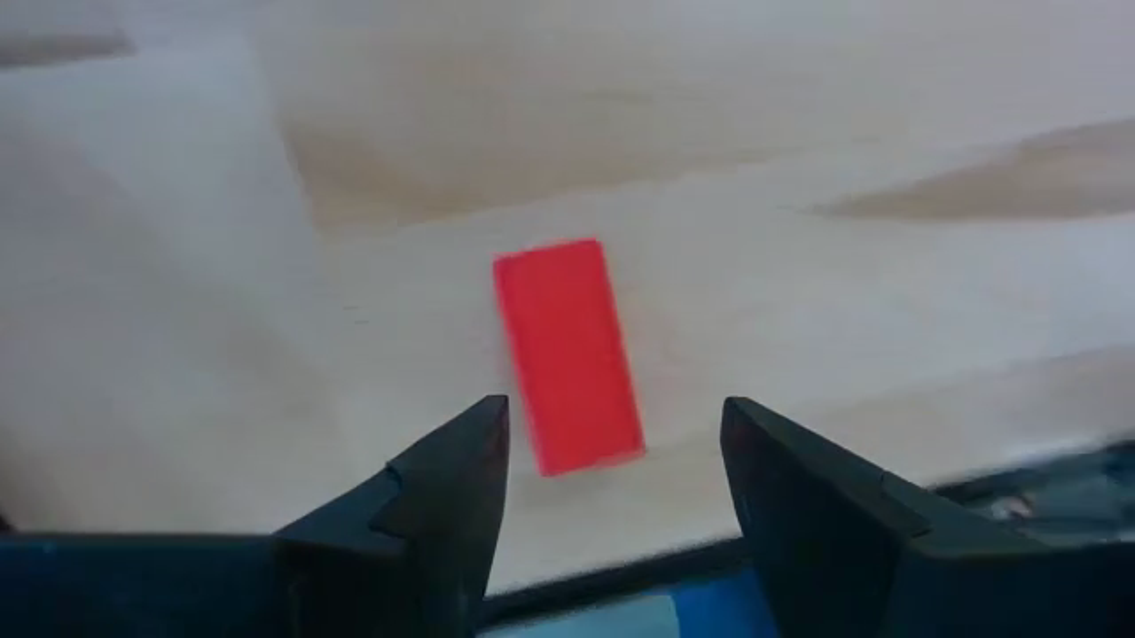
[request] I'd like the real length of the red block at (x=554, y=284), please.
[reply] 6.0 cm
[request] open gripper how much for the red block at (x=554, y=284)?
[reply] 2.9 cm
